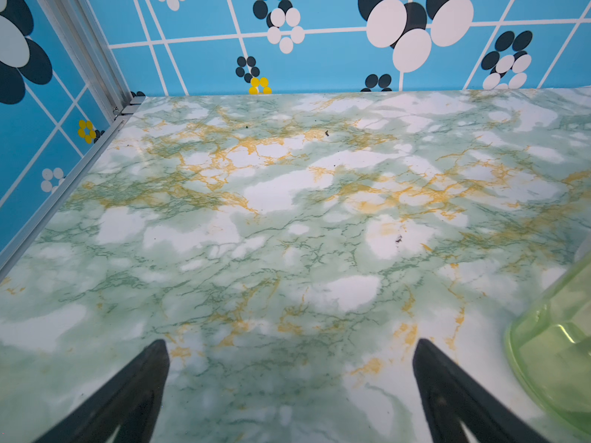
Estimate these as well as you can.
The dimpled pale green tumbler: how far in front of the fingers, along the direction the hand points? Round it.
2 cm
Left or right: where is the dimpled pale green tumbler relative to the jaws?
[A] left [B] right
B
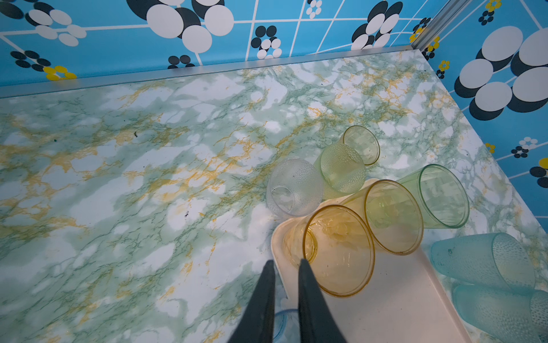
The tray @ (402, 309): how far in front of the fingers, along the direction the hand points?
[A] 70 cm [B] 40 cm [C] 23 cm [D] 13 cm
D
Left or right: where is the tray relative to the jaws?
[A] right [B] left
A
